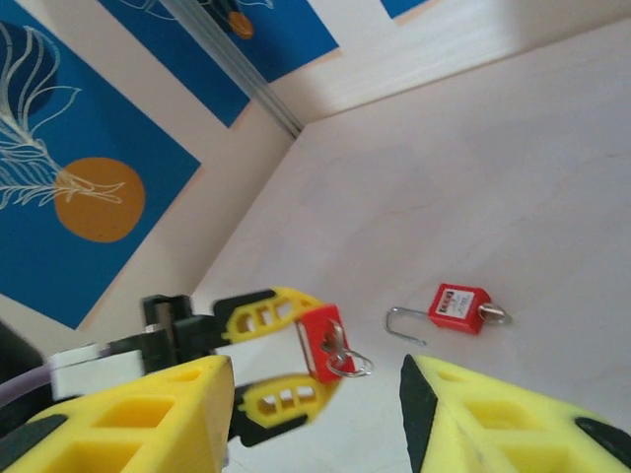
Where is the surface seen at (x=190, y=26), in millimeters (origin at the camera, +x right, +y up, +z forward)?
(-261, 448, 817)

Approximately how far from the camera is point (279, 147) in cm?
96.7

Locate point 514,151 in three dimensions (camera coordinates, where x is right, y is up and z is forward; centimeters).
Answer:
(23.5, 10.0, 45.1)

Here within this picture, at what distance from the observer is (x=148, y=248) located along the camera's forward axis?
782mm

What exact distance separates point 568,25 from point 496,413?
24.07 inches

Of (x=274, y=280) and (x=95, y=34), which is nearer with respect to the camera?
(x=274, y=280)

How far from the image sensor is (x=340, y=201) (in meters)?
0.633

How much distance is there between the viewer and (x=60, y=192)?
27.13 inches

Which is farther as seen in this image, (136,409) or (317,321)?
(317,321)

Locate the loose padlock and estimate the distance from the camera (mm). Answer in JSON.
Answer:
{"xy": [456, 308], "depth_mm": 349}

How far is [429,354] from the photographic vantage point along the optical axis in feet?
1.191

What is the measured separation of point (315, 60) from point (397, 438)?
69.6 cm

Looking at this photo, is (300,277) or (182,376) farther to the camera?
(300,277)

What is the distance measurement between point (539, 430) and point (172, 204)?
82.5cm

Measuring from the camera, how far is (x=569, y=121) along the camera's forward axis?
16.65 inches

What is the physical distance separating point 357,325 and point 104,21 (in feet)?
2.402

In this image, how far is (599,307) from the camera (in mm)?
293

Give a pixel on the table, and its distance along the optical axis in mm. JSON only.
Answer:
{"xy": [513, 158], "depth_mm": 446}

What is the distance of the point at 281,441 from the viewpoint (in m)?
0.413
